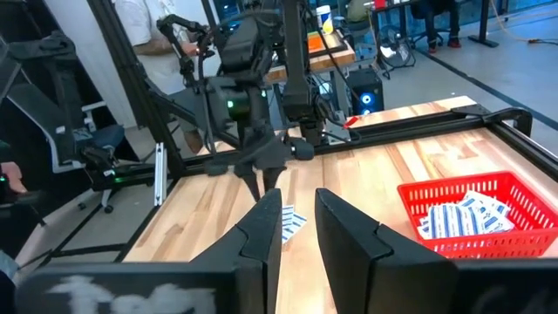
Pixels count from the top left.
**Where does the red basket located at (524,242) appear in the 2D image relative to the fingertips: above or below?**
below

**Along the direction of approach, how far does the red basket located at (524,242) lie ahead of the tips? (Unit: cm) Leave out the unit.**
16.6

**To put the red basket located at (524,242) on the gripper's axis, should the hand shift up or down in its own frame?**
down

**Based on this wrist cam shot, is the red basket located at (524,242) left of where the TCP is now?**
no

